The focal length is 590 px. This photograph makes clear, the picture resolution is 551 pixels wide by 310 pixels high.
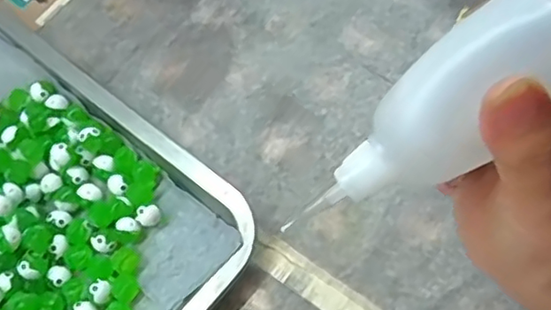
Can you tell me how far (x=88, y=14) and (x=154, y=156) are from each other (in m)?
0.14

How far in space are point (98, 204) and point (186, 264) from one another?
67 millimetres

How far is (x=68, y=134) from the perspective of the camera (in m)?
0.39

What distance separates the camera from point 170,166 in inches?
14.65

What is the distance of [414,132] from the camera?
172 millimetres

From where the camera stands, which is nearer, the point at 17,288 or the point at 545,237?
the point at 545,237

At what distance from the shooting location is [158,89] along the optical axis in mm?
417

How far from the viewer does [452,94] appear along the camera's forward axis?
0.17 m

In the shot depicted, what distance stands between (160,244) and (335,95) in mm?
152

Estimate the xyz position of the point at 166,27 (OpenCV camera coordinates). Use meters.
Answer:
(-0.077, -0.091, 0.439)

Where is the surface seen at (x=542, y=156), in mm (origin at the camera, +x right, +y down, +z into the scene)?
(75, 0, 163)

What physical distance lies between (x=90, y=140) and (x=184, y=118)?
0.208 feet

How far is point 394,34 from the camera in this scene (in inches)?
16.63

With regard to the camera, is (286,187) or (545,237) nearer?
(545,237)

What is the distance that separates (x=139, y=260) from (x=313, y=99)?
0.509 feet

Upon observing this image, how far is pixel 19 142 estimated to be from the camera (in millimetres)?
378

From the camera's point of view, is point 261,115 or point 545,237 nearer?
point 545,237

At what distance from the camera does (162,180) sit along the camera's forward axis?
383 millimetres

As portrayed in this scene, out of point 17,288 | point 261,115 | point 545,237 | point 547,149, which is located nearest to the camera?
point 547,149

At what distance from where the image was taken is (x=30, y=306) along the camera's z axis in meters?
0.34

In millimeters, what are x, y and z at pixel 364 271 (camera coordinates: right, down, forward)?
(54, 71, 352)

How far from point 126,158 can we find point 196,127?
0.05 meters

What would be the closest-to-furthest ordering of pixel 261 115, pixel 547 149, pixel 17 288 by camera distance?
pixel 547 149, pixel 17 288, pixel 261 115
